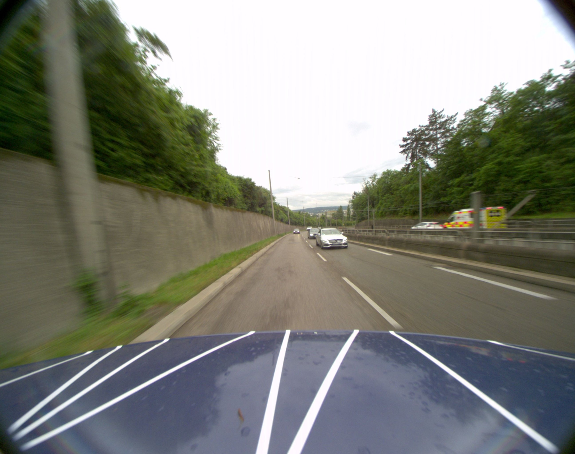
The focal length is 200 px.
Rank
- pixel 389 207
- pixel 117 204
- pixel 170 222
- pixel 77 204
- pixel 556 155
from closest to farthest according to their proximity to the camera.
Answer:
pixel 77 204, pixel 117 204, pixel 170 222, pixel 556 155, pixel 389 207

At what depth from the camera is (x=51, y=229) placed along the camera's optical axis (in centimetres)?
298

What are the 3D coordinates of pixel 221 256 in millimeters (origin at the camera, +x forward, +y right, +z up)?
(9174, -3045, -1238)

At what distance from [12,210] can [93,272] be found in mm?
1283

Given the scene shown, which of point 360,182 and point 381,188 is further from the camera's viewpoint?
point 360,182

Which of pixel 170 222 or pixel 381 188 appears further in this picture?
pixel 381 188

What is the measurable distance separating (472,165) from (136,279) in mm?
40674

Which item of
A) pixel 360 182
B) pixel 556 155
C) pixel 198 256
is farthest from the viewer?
pixel 360 182

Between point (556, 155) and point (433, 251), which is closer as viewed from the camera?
point (433, 251)

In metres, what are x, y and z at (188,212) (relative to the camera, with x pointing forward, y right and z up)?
(7.10, -3.51, 0.60)

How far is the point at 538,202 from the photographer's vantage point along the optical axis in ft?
67.9

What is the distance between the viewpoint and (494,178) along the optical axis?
76.3 ft

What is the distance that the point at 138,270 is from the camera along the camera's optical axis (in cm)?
447

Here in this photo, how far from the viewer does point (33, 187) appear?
2854 mm

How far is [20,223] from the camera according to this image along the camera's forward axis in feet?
8.68

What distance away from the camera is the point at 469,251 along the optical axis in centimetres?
684

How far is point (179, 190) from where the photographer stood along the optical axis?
997 centimetres

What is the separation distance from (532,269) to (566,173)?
2385 cm

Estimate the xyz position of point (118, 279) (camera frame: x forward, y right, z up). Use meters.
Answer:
(3.95, -3.33, -0.98)

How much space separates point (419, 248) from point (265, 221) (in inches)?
753

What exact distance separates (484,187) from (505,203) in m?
3.24

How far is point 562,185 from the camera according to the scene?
19793 mm

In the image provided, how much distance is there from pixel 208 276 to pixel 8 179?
14.0ft
